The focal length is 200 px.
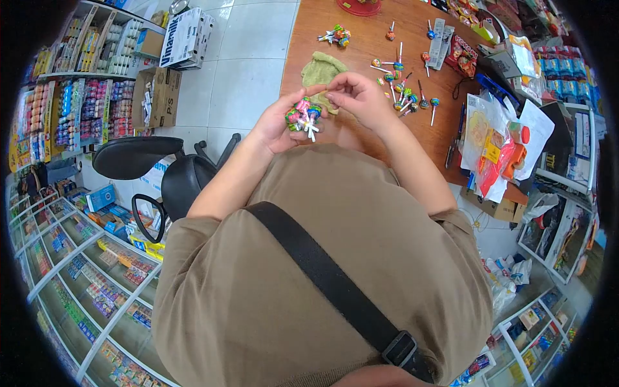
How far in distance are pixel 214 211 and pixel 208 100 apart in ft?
4.230

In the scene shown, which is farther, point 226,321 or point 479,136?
point 479,136

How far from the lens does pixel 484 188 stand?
1.319 feet

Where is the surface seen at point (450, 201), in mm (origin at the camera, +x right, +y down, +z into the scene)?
(258, 18, 297)

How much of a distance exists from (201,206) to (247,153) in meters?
0.122

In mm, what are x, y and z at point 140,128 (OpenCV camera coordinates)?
(-1285, -474, 1037)

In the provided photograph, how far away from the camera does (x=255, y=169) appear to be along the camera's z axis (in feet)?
1.008

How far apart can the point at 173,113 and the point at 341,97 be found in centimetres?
145.1

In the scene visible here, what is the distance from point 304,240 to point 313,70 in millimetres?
437

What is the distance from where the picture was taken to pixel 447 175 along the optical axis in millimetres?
526

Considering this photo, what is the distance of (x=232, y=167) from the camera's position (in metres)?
0.296

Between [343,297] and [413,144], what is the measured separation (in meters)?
0.252

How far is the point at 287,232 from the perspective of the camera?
0.170m

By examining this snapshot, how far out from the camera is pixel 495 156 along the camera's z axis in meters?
0.371

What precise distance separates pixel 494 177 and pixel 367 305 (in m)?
0.592

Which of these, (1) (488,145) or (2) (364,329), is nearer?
(2) (364,329)

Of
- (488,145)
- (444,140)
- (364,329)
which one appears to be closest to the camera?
(364,329)

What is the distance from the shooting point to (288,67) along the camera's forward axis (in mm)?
441

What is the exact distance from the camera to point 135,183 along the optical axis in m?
1.305

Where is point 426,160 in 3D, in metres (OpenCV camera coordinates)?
(0.192, -0.052, 0.284)

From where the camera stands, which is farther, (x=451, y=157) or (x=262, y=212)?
(x=451, y=157)

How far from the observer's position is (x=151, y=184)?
127.4cm

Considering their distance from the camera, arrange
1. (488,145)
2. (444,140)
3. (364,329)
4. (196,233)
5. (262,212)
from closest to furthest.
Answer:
(364,329)
(262,212)
(196,233)
(488,145)
(444,140)
